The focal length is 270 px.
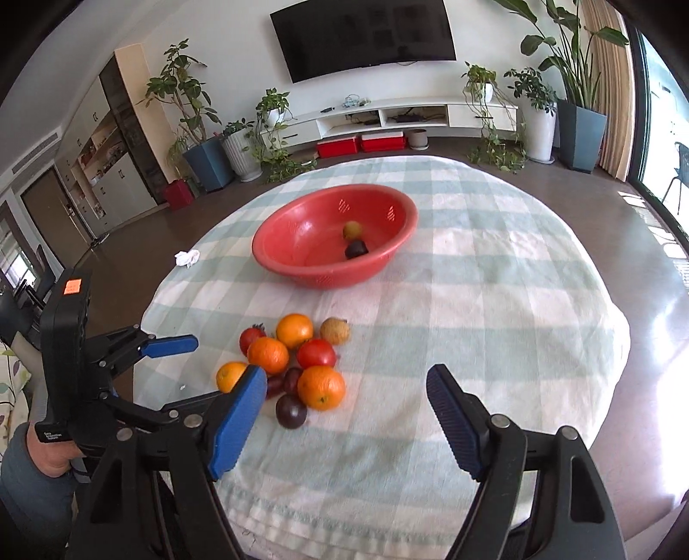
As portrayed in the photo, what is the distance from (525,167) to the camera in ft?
4.538

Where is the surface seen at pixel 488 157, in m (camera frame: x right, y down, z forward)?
(1.010, -0.998, 1.471)

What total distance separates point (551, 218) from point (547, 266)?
0.424 feet

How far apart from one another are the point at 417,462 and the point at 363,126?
2224 mm

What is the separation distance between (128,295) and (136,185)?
6.892 ft

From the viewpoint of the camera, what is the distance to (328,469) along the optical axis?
0.172 m

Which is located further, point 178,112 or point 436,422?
point 178,112

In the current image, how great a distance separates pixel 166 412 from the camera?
14.3 cm

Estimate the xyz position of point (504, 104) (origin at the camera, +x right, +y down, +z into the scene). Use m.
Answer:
(1.102, -1.352, 1.209)

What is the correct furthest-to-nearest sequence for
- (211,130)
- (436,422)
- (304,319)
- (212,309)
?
(211,130) → (212,309) → (304,319) → (436,422)

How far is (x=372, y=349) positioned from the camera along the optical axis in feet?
0.787

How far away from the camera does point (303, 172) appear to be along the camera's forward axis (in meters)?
1.917

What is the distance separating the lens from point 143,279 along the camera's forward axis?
5.216 feet

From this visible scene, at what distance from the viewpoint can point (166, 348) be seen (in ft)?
0.689

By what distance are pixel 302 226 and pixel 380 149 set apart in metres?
1.929

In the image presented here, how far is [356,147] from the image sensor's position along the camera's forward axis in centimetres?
194.0

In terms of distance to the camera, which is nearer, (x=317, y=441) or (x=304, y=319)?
(x=317, y=441)
